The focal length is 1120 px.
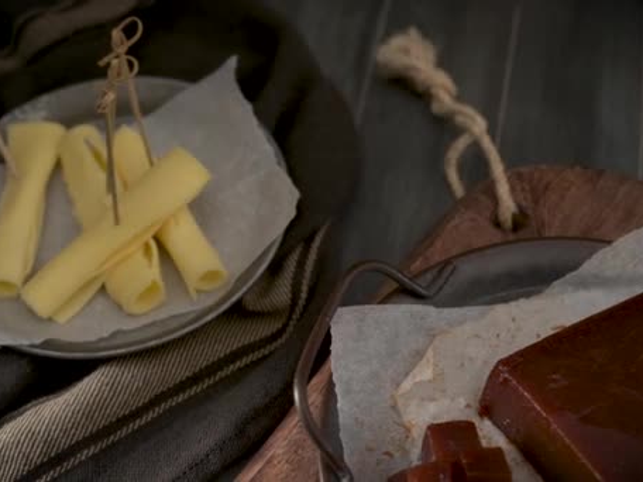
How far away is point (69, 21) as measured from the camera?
2.78 feet

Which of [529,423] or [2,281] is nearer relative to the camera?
[529,423]

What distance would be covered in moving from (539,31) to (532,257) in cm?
48

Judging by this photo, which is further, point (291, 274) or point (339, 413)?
point (291, 274)

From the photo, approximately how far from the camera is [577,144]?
0.93 m

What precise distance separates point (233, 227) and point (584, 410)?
0.31 metres

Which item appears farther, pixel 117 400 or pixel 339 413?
pixel 117 400

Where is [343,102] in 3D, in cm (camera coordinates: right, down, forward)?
(2, -10, 82)

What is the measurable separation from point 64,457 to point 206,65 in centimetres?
34

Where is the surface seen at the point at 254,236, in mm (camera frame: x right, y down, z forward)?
(-43, -3, 727)

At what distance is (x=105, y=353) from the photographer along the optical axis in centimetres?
67

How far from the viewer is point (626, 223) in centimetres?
64

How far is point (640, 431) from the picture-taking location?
49 cm

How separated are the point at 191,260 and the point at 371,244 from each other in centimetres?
21

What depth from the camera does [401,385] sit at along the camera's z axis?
1.81 ft

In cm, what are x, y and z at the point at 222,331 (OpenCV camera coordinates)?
(-6, 6, 70)

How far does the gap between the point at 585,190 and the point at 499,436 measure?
0.62ft

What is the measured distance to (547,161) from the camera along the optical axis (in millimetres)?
918

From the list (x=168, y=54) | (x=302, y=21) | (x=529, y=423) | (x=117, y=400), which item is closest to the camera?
(x=529, y=423)

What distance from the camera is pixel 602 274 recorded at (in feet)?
1.92

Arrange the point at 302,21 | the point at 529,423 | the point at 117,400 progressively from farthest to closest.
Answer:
the point at 302,21 → the point at 117,400 → the point at 529,423

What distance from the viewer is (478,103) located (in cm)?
96

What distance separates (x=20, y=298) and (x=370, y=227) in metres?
0.29
